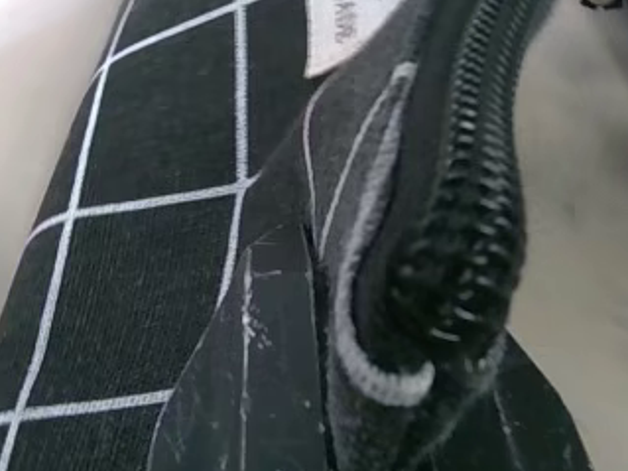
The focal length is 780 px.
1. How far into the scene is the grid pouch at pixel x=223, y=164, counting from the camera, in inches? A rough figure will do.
5 in
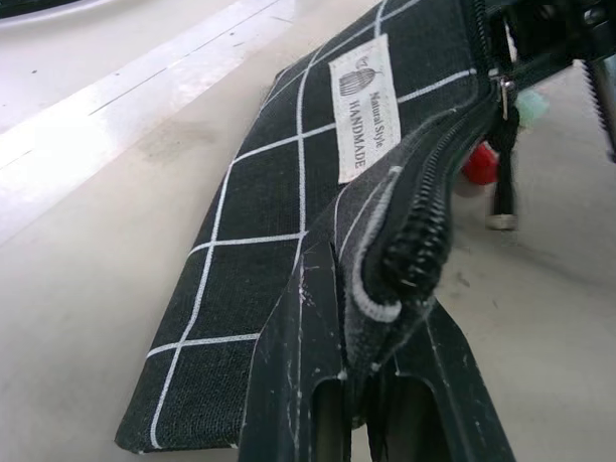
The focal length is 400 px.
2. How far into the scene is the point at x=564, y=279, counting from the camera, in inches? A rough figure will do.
6 in
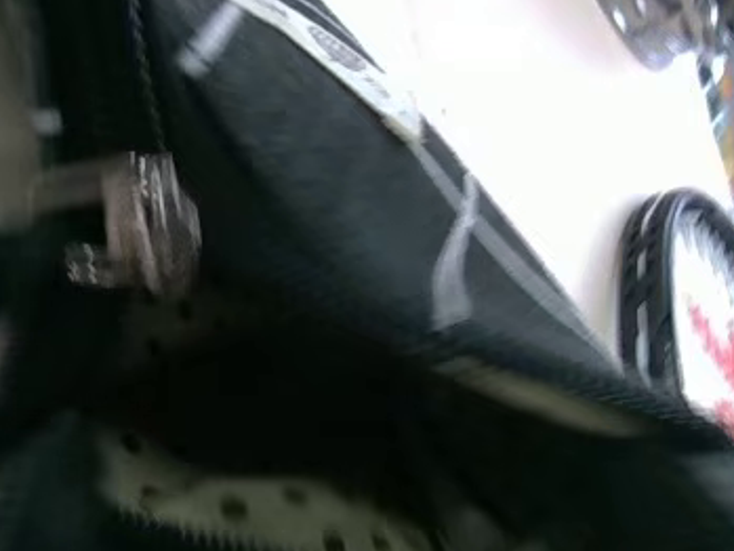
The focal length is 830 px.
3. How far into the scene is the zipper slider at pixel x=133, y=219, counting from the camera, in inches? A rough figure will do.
4 in
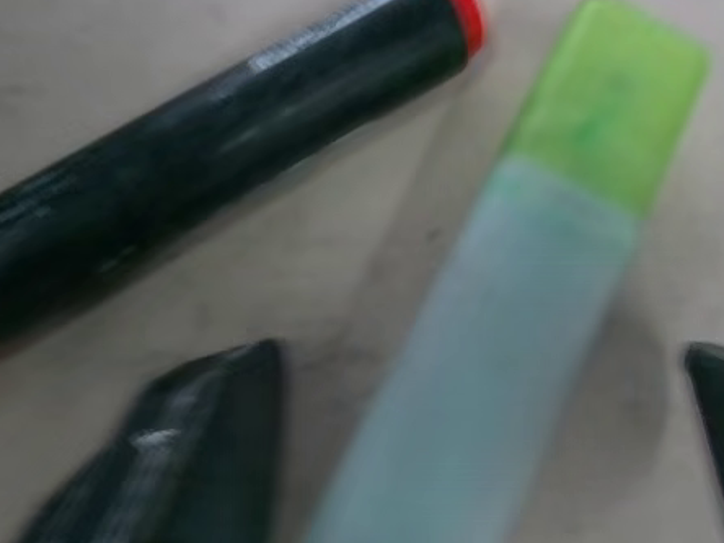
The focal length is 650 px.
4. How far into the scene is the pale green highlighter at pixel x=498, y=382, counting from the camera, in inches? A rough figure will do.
3 in
